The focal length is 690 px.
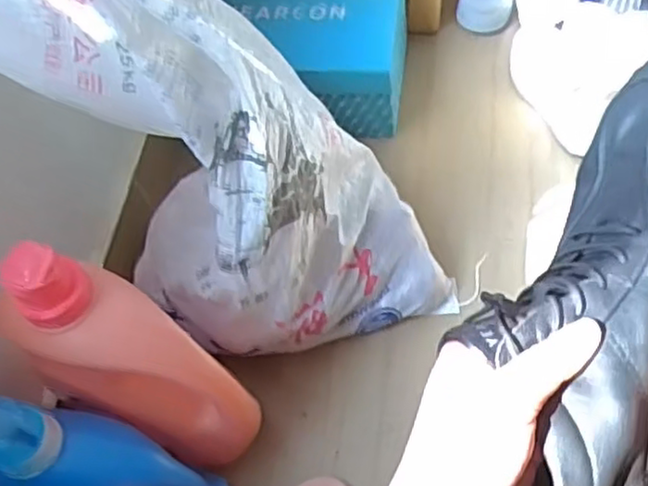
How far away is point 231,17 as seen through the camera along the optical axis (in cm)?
84.7

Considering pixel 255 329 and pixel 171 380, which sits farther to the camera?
pixel 255 329

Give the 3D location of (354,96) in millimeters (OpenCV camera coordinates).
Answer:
(49, -217, 1081)

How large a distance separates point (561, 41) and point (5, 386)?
3.201 feet

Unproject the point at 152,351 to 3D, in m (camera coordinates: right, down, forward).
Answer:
(-0.163, 0.106, 0.671)

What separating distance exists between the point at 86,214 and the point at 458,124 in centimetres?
56.9

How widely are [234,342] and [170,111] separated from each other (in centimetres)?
32.8

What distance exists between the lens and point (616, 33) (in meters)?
1.126

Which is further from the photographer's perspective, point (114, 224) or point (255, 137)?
point (114, 224)

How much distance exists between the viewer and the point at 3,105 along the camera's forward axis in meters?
0.788

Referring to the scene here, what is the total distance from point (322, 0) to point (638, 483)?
981 mm

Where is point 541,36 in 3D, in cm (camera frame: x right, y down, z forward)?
(36.9, -34.5, 118.5)

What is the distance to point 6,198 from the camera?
2.621 ft

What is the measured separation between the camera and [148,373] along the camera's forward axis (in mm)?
685

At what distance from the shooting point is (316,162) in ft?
2.447

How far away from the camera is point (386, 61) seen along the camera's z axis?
1.054 m

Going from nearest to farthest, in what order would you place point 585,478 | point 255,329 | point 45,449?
1. point 585,478
2. point 45,449
3. point 255,329

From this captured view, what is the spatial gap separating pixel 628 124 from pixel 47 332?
492 mm

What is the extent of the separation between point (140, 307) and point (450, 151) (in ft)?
1.968

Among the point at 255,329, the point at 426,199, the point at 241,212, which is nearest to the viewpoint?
the point at 241,212

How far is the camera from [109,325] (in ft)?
2.105

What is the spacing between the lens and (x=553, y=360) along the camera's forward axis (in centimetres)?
28.4

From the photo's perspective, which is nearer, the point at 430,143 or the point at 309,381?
the point at 309,381
